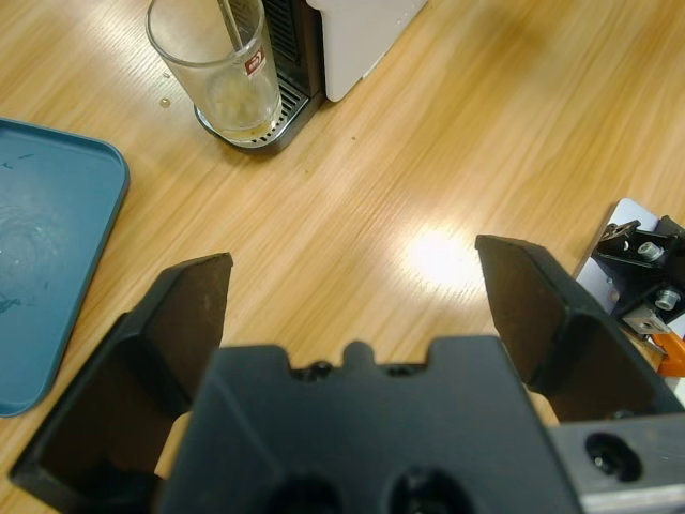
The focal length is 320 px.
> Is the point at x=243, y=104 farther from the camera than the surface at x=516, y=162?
No
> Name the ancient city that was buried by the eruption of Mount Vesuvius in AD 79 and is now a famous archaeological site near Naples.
The city was Pompeii.
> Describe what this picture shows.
A dark two-fingered gripper is held over a light wooden table with a blue tray on the left, a clear glass on the drip tray of a machine at the top, and part of a black metal device with an orange piece on the right.
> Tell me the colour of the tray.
The tray is blue.
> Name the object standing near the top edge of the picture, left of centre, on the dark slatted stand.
It is a clear glass with a thin stick or spoon handle in it.
